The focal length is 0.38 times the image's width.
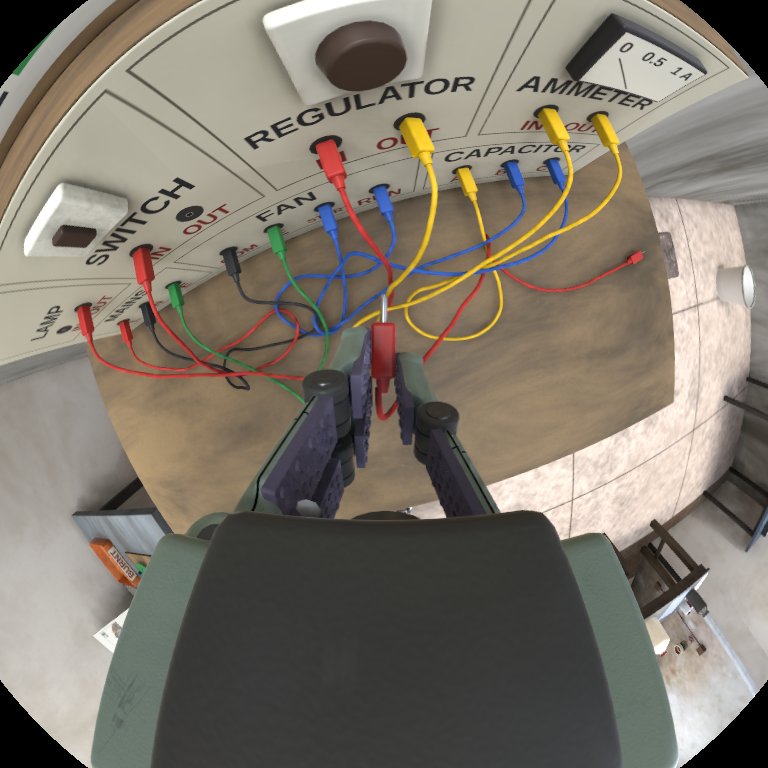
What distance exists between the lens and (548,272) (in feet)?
0.98

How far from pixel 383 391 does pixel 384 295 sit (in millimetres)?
48

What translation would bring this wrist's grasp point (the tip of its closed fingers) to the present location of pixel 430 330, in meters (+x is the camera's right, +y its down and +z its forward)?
(0.053, -0.061, 0.192)

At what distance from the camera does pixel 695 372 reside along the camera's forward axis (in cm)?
112.9

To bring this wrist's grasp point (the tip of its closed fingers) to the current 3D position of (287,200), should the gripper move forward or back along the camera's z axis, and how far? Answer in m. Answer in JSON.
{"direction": "forward", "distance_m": 0.067}

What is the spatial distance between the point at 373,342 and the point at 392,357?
0.038 ft

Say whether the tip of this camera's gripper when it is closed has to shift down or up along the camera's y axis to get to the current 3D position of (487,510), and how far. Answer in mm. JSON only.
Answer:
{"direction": "down", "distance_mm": 30}

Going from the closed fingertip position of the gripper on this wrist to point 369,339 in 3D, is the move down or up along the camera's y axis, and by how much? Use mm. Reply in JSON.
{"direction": "up", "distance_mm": 20}

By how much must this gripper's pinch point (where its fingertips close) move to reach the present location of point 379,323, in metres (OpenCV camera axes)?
(-0.002, -0.029, 0.004)

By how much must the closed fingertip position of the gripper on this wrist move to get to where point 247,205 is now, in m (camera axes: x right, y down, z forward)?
(-0.105, -0.138, 0.046)

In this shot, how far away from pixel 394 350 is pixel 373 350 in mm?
10

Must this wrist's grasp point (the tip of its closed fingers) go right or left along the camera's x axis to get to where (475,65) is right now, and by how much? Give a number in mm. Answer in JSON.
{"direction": "right", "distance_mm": 47}

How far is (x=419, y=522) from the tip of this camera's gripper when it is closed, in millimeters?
111

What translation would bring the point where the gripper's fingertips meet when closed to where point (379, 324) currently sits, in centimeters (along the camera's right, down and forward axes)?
(-0.2, -2.9, 0.4)

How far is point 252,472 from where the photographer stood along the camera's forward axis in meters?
0.39

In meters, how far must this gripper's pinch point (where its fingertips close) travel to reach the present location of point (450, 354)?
0.22

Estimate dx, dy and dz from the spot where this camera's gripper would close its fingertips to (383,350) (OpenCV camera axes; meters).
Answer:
(0.000, -0.017, 0.007)

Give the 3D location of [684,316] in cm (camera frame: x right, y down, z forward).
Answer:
(179.5, -40.3, 104.7)

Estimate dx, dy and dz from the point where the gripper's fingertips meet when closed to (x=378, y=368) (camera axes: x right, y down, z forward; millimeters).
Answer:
(-2, -8, 9)

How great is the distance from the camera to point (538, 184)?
269 millimetres
